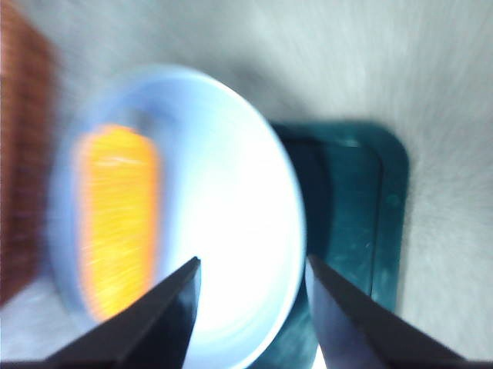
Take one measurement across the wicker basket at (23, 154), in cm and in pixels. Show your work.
Physical size ≈ 23.0 cm
Edges: (27, 22), (27, 283)
Size in the image = 283 - 22 = 261 px
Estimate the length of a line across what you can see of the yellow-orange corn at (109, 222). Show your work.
Physical size ≈ 4.9 cm
Edges: (80, 222), (157, 223)
Size in the image = √((157 - 80)² + (223 - 222)²) = 77 px
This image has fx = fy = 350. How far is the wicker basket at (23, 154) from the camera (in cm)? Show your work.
Distance = focal length × physical size / size in the image = 350 × 23.0 / 261 = 30.8 cm
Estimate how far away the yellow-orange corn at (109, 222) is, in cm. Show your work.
Distance = focal length × physical size / size in the image = 350 × 4.9 / 77 = 22.3 cm
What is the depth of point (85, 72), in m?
0.308
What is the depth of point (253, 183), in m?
0.215
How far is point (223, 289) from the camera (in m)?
0.226
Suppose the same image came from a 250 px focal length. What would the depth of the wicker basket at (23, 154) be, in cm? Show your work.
Distance = focal length × physical size / size in the image = 250 × 23.0 / 261 = 22.0 cm
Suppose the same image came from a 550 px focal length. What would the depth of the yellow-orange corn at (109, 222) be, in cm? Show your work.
Distance = focal length × physical size / size in the image = 550 × 4.9 / 77 = 35.0 cm
